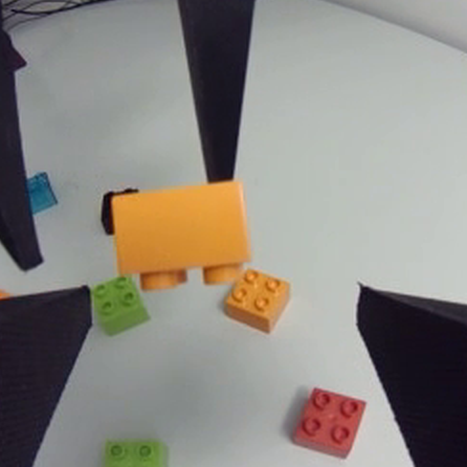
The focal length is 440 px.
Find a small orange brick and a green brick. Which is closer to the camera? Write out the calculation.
Small orange brick: at (257, 297), depth: about 27.2 cm
Green brick: at (134, 458), depth: about 19.6 cm
Comparison: 19.6 < 27.2
Answer: green brick
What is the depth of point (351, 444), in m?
0.192
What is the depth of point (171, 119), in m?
0.479
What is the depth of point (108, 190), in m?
0.397
